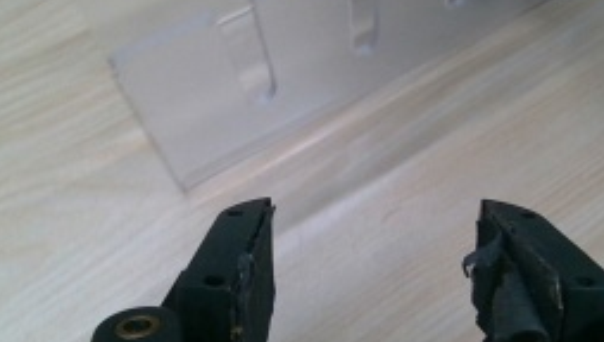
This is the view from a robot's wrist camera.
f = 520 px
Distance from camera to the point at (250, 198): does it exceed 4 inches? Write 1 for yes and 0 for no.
1
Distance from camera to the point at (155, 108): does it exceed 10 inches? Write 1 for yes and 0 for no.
0
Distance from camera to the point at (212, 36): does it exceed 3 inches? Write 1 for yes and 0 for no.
1
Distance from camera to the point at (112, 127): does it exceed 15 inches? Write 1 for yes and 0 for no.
0
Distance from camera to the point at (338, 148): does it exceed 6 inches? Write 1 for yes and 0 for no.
1
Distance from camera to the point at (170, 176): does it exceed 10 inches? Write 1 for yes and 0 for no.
0
